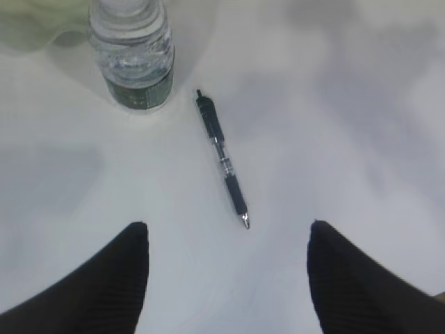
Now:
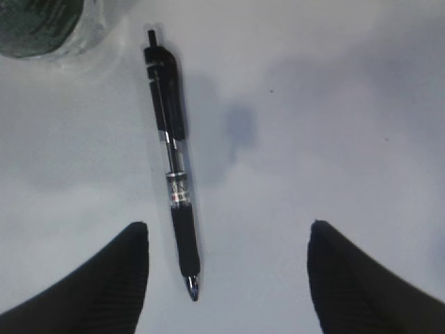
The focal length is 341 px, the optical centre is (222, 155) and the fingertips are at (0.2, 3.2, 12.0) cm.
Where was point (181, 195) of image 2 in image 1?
[229, 169]
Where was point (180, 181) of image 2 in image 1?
[227, 162]
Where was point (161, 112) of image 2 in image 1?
[210, 127]
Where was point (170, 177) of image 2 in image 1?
[221, 161]
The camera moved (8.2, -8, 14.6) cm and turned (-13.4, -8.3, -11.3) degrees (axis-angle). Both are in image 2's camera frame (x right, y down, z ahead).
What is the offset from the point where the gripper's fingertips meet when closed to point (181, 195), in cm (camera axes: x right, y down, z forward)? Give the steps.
Match in image 1: (229, 169)
Lens distortion: small
Corrected for the turn = (229, 169) rotated by (13.4, 8.3, 11.3) degrees = (284, 95)
Shift in x = 284 − 181 = 103 px
Pixels from centre = 284 − 222 = 62 px
Depth = (focal length × move right − pixels from centre × move ahead) / shift = (341 × 8.2 − 62 × 14.6) / 103 = (2796.2 − 905.2) / 103 = 1891 / 103 = 18.4 cm
Right of the camera = (x − centre x) × depth / focal length = (181 − 222) × 18.4 / 341 = -2.2 cm
Down from the camera = (y − centre y) × depth / focal length = (195 − 155) × 18.4 / 341 = 2.2 cm
From the fingertips = (right, down, depth) − fingertips = (-2.2, 2.2, 18.4) − (0.2, 3.2, 12.0) = (-2.4, -1.0, 6.4) cm
Would the fingertips close on that exact spot? no
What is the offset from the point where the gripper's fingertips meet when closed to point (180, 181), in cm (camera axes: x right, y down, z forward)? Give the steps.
Match in image 1: (227, 162)
Lens distortion: small
Corrected for the turn = (227, 162) rotated by (13.4, 8.3, 11.3) degrees = (284, 87)
Shift in x = 284 − 180 = 104 px
Pixels from centre = 284 − 222 = 62 px
Depth = (focal length × move right − pixels from centre × move ahead) / shift = (341 × 8.2 − 62 × 14.6) / 104 = (2796.2 − 905.2) / 104 = 1891 / 104 = 18.2 cm
Right of the camera = (x − centre x) × depth / focal length = (180 − 222) × 18.2 / 341 = -2.2 cm
Down from the camera = (y − centre y) × depth / focal length = (181 − 155) × 18.2 / 341 = 1.4 cm
From the fingertips = (right, down, depth) − fingertips = (-2.2, 1.4, 18.2) − (0.2, 3.2, 12.0) = (-2.4, -1.8, 6.2) cm
Would the fingertips close on that exact spot? no
